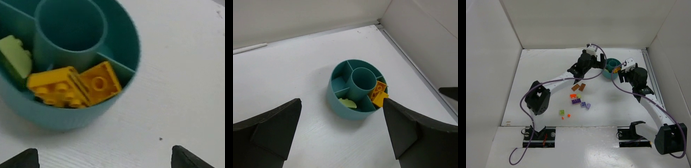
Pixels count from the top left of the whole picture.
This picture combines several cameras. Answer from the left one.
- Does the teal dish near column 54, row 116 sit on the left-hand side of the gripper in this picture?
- yes
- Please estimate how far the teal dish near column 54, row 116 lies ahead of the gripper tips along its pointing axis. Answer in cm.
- 8.6 centimetres
